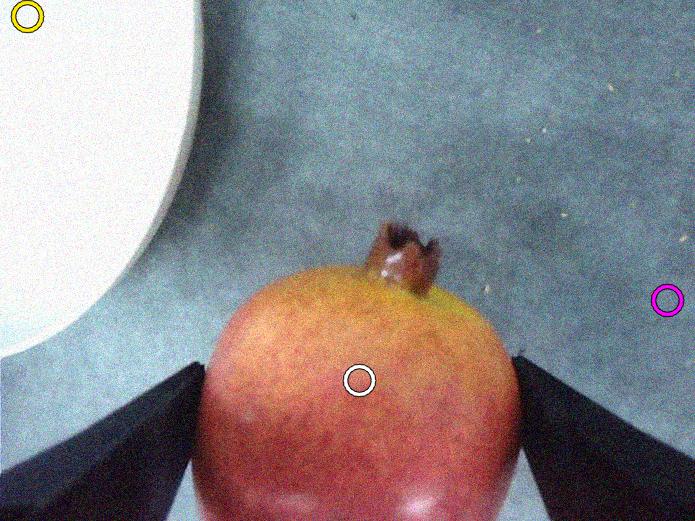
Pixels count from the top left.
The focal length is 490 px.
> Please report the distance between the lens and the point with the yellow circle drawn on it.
It's roughly 160 millimetres from the lens.
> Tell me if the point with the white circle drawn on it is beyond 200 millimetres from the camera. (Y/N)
N
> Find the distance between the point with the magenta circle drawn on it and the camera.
135 millimetres, roughly.
